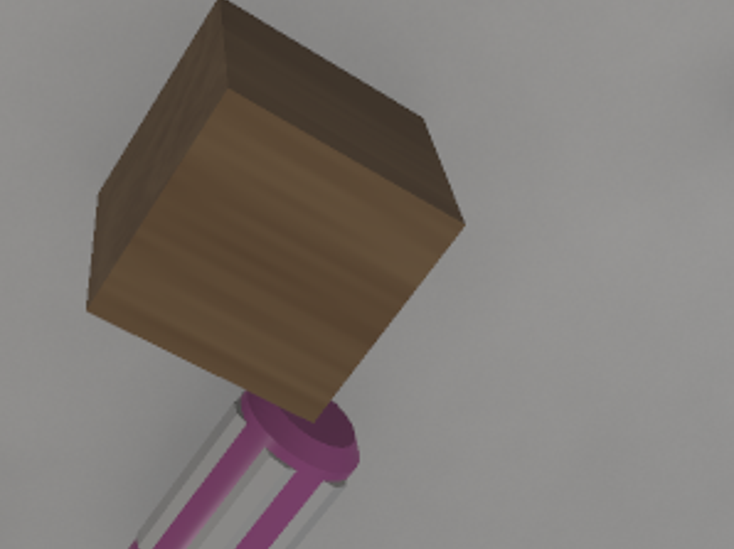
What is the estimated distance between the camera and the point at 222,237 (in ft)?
0.602

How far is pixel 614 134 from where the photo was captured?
0.225 m

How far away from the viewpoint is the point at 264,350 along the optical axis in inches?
7.60

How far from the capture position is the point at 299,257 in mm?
186

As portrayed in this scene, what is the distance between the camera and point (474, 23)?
21.3 cm

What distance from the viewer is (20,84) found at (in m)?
0.209

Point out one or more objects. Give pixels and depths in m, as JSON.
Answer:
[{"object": "block", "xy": [269, 215], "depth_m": 0.183}]
